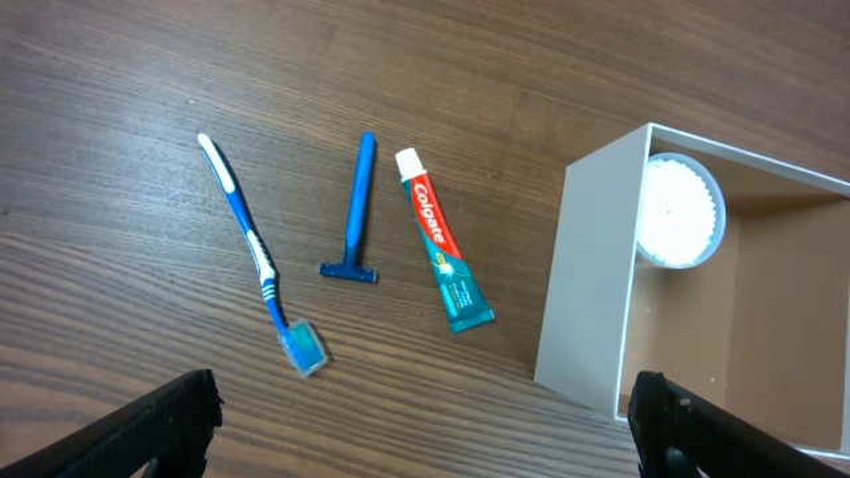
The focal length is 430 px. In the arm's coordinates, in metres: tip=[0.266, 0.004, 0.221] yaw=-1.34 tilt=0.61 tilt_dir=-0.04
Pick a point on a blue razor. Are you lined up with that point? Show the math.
Blue razor: at (347, 270)
Where the gripper would land if lowered straight down: (365, 324)
Gap right in the picture: about -0.015 m
Gap up in the picture: about 0.040 m
Picture right, in the arm's axes = (cos(yaw), sin(yaw)) = (cos(-1.34), sin(-1.34)) = (0.229, -0.973)
Picture up, in the arm's axes = (-sin(yaw), cos(yaw)) = (0.973, 0.229)
Move = gap right * picture right + gap up * picture up = -0.015 * (0.229, -0.973) + 0.040 * (0.973, 0.229) = (0.035, 0.024) m
Target = tip + move = (0.266, 0.004) + (0.035, 0.024) = (0.301, 0.028) m
Distance to move = sqrt(0.035^2 + 0.024^2) = 0.042 m
Lined up (within 0.02 m)? 0.042 >= 0.02, so no
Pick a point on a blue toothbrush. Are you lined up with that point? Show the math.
Blue toothbrush: at (296, 336)
Where the gripper would land if lowered straight down: (365, 324)
Gap right in the picture: about -0.049 m
Gap up in the picture: about -0.008 m
Picture right, in the arm's axes = (cos(yaw), sin(yaw)) = (cos(-1.34), sin(-1.34)) = (0.229, -0.973)
Picture up, in the arm's axes = (-sin(yaw), cos(yaw)) = (0.973, 0.229)
Move = gap right * picture right + gap up * picture up = -0.049 * (0.229, -0.973) + (-0.008) * (0.973, 0.229) = (-0.019, 0.046) m
Target = tip + move = (0.266, 0.004) + (-0.019, 0.046) = (0.247, 0.050) m
Distance to move = sqrt((-0.019)^2 + 0.046^2) = 0.050 m
Lined up (within 0.02 m)? 0.050 >= 0.02, so no
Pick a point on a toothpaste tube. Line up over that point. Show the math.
Toothpaste tube: at (468, 310)
Where the gripper would land if lowered straight down: (365, 324)
Gap right in the picture: about 0.076 m
Gap up in the picture: about 0.011 m
Picture right, in the arm's axes = (cos(yaw), sin(yaw)) = (cos(-1.34), sin(-1.34)) = (0.229, -0.973)
Picture up, in the arm's axes = (-sin(yaw), cos(yaw)) = (0.973, 0.229)
Move = gap right * picture right + gap up * picture up = 0.076 * (0.229, -0.973) + 0.011 * (0.973, 0.229) = (0.028, -0.071) m
Target = tip + move = (0.266, 0.004) + (0.028, -0.071) = (0.294, -0.067) m
Distance to move = sqrt(0.028^2 + (-0.071)^2) = 0.076 m
Lined up before the move (within 0.02 m)? 0.076 >= 0.02, so no
